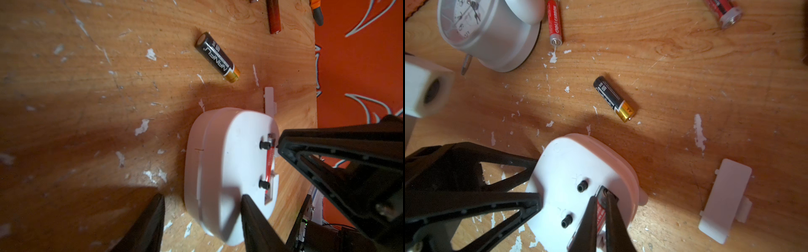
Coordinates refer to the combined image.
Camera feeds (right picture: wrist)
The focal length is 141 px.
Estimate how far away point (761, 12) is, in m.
0.109
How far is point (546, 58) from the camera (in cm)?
17.9
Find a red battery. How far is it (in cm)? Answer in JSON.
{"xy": [600, 215], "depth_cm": 8.8}
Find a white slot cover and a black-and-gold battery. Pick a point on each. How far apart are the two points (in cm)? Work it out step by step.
White slot cover: at (725, 203), depth ≈ 10.8 cm
Black-and-gold battery: at (613, 98), depth ≈ 13.2 cm
Difference in the image plane ≈ 11.5 cm
Depth difference = 13.2 - 10.8 = 2.4 cm
Total distance = sqrt(difference in the image plane^2 + depth difference^2) = sqrt(11.5^2 + 2.4^2) = 11.7 cm
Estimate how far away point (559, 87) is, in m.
0.170
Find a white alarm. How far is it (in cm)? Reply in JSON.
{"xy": [571, 166], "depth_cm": 11.1}
